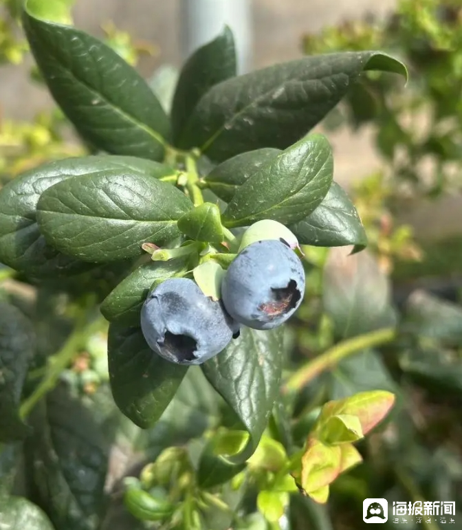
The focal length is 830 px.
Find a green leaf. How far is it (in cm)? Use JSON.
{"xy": [275, 103], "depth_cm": 16.5}
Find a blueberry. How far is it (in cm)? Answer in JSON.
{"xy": [185, 322], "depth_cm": 13.1}
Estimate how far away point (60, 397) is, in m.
0.207
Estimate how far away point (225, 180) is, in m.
0.159
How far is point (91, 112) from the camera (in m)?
0.172
